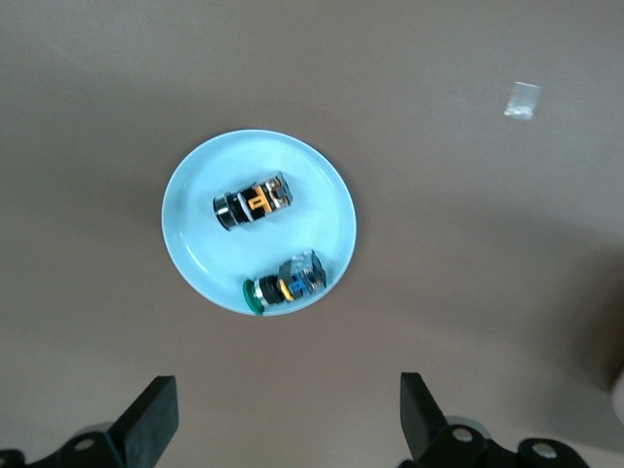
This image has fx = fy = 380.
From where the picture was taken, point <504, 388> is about 17.5 inches away.
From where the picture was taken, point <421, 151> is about 13.9 inches away.
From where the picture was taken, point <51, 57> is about 13.0 inches away.
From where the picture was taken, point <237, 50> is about 12.9 inches away.
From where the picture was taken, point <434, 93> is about 13.3 inches away.
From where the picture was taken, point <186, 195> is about 14.5 inches away.
